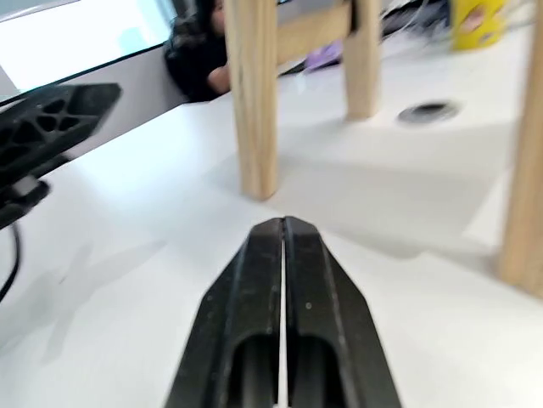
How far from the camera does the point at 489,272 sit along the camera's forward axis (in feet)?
0.431

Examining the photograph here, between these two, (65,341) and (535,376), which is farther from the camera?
(65,341)

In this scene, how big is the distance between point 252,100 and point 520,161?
0.499 feet

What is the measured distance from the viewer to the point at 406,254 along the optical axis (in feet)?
0.504

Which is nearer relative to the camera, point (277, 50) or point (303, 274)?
point (303, 274)

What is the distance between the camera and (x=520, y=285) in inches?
4.67

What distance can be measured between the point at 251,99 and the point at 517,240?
0.169 metres

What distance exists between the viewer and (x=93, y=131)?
0.133 meters

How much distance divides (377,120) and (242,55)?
20.9 centimetres

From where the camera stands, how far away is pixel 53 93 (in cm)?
13.5

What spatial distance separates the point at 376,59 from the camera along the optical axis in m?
0.274

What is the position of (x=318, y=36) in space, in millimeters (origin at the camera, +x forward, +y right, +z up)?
(209, 35, 145)

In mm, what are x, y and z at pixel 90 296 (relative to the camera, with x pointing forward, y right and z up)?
(214, -153, -66)

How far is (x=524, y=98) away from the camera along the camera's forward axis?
91 mm

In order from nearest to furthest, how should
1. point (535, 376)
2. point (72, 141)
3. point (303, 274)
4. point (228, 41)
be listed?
point (303, 274), point (535, 376), point (72, 141), point (228, 41)

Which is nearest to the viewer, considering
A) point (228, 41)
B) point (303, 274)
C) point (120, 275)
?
point (303, 274)

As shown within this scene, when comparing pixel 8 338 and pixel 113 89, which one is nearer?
pixel 113 89

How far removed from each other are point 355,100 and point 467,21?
0.904ft

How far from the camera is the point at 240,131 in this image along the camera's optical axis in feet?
0.679

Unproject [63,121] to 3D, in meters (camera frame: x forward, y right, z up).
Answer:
(0.132, -0.109, 0.049)

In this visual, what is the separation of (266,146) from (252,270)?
0.511ft

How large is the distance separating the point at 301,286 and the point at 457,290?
0.110 meters

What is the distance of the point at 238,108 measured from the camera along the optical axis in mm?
196
